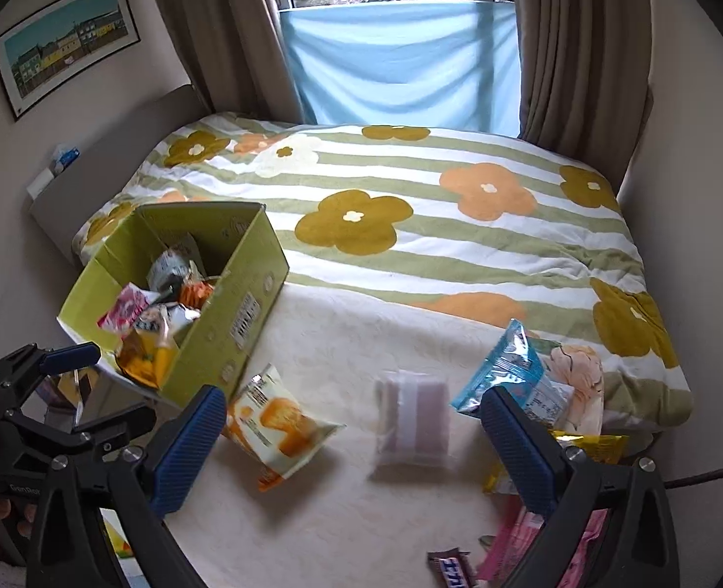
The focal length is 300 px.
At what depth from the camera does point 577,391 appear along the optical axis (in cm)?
27.5

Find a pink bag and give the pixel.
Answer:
(513, 544)

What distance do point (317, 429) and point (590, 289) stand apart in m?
0.609

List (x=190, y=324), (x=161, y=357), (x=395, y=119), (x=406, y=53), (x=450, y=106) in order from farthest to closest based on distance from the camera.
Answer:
(x=395, y=119)
(x=450, y=106)
(x=406, y=53)
(x=190, y=324)
(x=161, y=357)

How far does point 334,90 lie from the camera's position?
1276mm

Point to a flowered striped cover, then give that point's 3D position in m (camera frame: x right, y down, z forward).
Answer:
(449, 214), at (0.233, -0.210, 0.755)

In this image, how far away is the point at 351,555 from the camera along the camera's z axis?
0.212 metres

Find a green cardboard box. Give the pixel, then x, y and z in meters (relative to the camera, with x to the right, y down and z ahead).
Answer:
(247,283), at (-0.128, -0.013, 0.327)

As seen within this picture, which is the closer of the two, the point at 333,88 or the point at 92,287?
the point at 92,287

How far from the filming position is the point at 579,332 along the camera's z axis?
0.450m

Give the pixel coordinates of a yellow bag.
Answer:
[592,448]

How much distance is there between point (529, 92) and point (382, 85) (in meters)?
0.673

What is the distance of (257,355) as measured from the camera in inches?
14.26

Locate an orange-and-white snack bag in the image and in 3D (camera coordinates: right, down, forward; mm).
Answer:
(277,426), at (-78, 123, 256)

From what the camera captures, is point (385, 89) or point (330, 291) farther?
point (385, 89)

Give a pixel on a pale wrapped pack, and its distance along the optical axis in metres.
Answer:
(415, 421), 0.263 metres

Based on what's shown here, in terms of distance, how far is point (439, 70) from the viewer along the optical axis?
3.421 feet

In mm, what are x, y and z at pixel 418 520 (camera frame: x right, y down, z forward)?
(58, 218, 229)

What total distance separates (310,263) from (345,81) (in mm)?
1103

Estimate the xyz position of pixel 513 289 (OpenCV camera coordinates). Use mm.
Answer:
(308, -12, 560)

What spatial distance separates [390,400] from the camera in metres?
0.283

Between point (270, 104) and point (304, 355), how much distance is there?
1.504 metres

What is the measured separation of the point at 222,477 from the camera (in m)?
0.271
